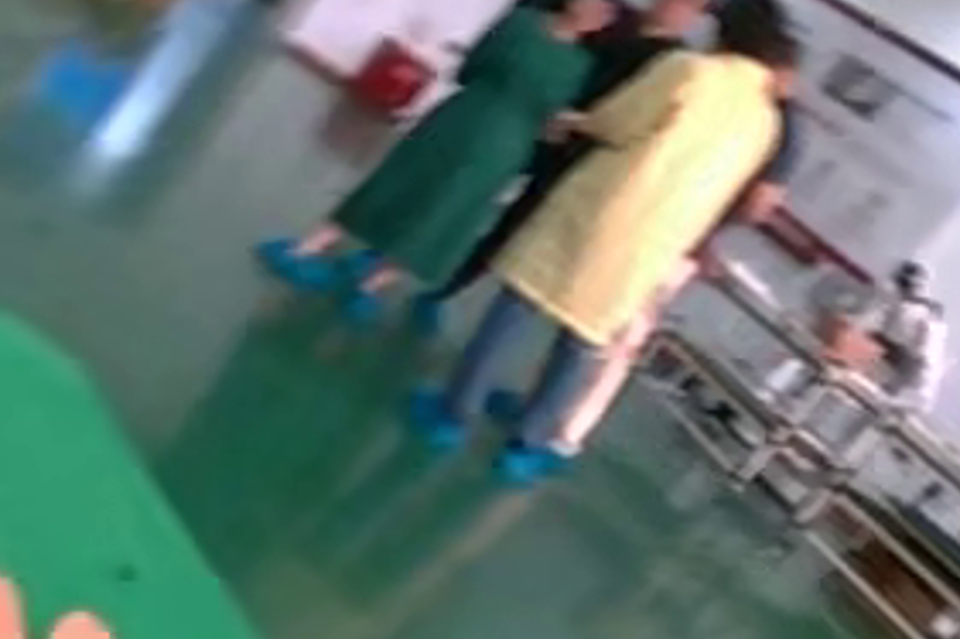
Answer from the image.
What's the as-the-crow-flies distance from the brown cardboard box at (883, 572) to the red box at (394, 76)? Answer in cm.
Approx. 322.9 cm
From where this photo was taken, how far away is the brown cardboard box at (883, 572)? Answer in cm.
Approx. 486.9 cm
